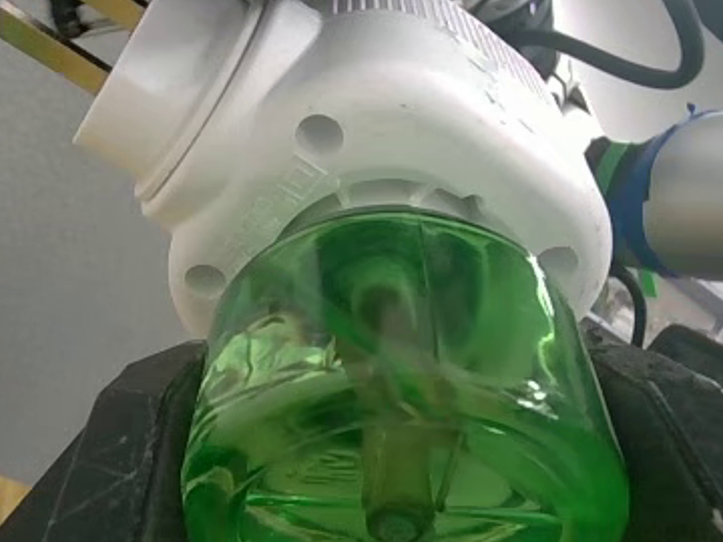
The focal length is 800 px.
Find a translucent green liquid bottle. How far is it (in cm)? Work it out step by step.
Pixel: (404, 476)
Edges: (193, 426), (609, 426)
Size in pixels = 609 - 193 = 416 px
True size ≈ 3.8 cm
Depth = focal length · true size / size in pixels = 800 · 3.8 / 416 = 7.3 cm
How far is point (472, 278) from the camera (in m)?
0.079
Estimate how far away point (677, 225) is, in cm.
28.6
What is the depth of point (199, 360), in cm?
8.8
